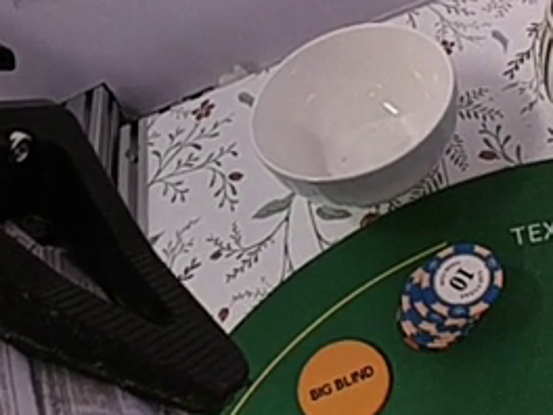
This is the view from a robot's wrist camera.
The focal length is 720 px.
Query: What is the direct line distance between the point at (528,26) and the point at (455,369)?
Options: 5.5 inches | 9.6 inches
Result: 9.6 inches
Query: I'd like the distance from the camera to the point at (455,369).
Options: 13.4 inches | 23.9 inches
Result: 13.4 inches
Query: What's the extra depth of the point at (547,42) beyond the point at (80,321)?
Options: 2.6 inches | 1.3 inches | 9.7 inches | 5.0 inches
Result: 9.7 inches
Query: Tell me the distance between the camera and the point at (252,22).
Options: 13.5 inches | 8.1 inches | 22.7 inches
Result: 22.7 inches
